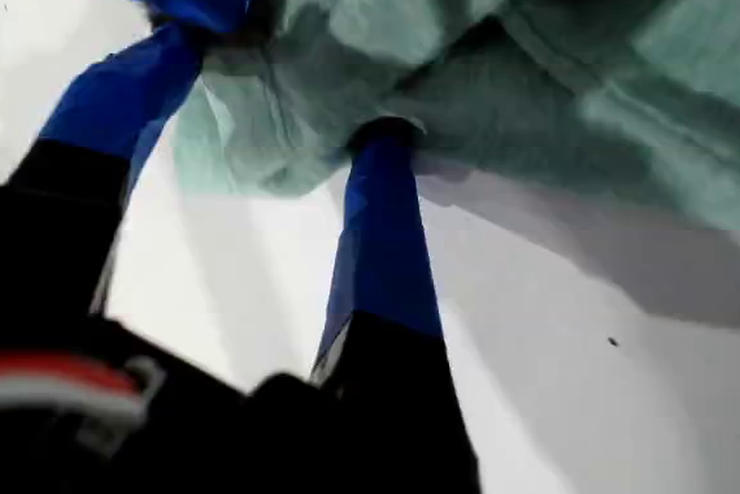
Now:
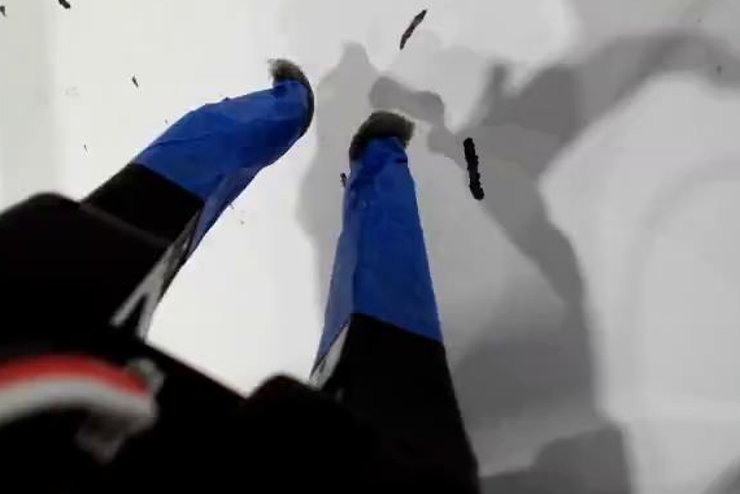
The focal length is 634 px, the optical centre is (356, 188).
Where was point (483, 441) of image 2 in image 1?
out of view
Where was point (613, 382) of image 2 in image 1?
out of view
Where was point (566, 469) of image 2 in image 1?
out of view
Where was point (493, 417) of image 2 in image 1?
out of view
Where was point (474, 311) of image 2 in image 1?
out of view
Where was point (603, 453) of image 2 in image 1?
out of view
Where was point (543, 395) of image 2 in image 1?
out of view
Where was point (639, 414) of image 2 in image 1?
out of view
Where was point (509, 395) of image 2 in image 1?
out of view
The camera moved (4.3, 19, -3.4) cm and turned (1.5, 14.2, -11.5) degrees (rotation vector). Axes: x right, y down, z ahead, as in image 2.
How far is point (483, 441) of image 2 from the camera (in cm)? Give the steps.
Match in image 1: out of view, so can't triangulate
Depth by eye ≈ 19.1 cm
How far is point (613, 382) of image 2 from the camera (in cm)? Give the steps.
Match in image 1: out of view, so can't triangulate
Depth by eye ≈ 17.0 cm
